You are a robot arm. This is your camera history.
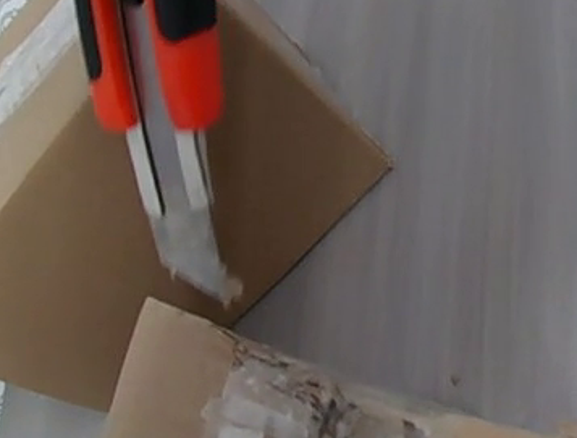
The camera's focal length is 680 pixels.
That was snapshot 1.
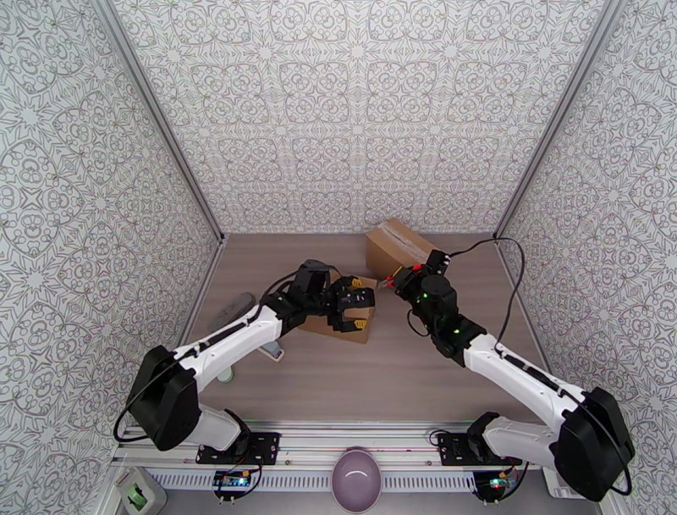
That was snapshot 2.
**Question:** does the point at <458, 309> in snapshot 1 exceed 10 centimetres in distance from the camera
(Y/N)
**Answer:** Y

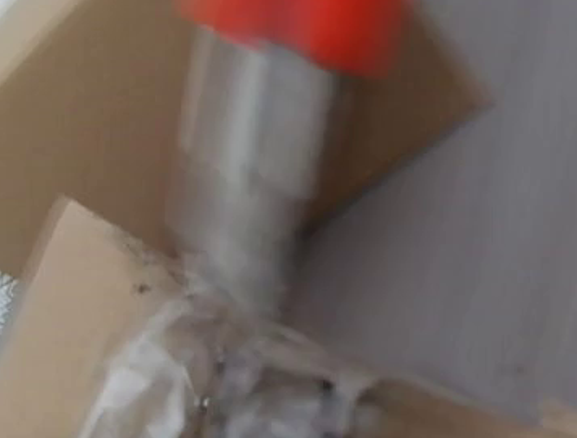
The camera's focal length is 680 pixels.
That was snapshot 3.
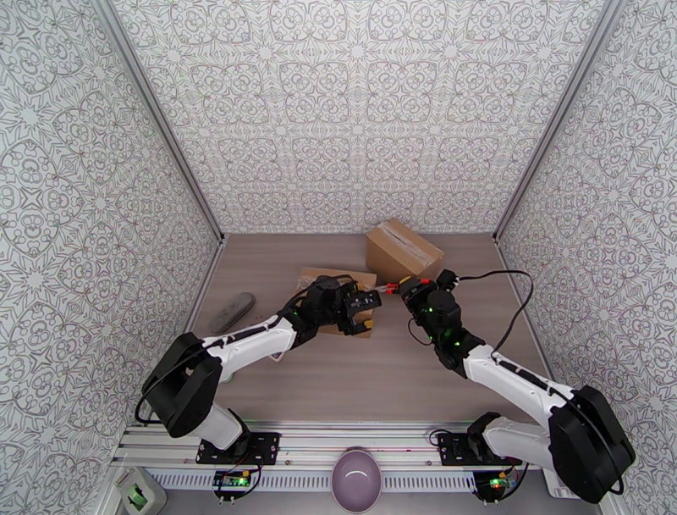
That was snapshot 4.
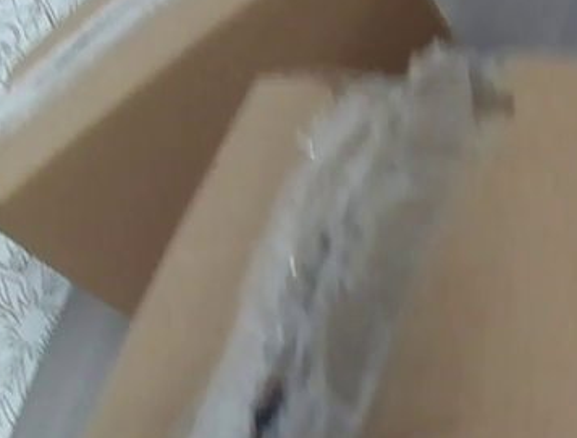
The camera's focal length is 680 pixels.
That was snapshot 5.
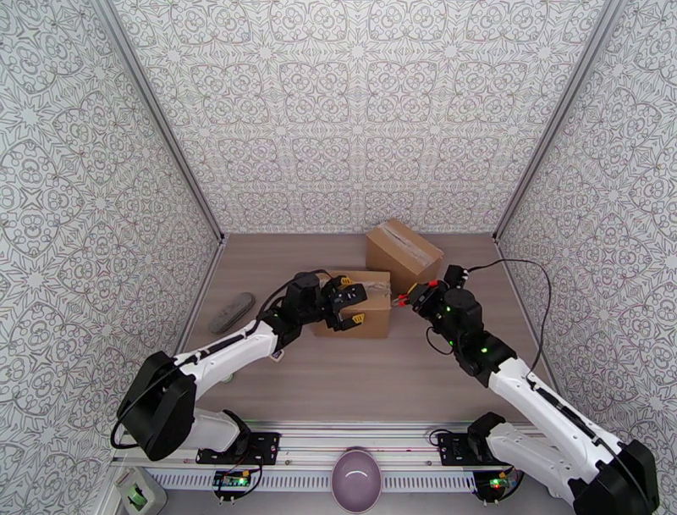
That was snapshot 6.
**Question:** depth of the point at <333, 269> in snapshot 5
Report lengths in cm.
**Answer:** 14.6

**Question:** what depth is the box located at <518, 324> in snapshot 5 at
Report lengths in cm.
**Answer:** 11.6

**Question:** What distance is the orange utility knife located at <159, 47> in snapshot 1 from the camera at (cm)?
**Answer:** 12.4

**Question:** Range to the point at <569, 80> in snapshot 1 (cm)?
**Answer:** 31.2

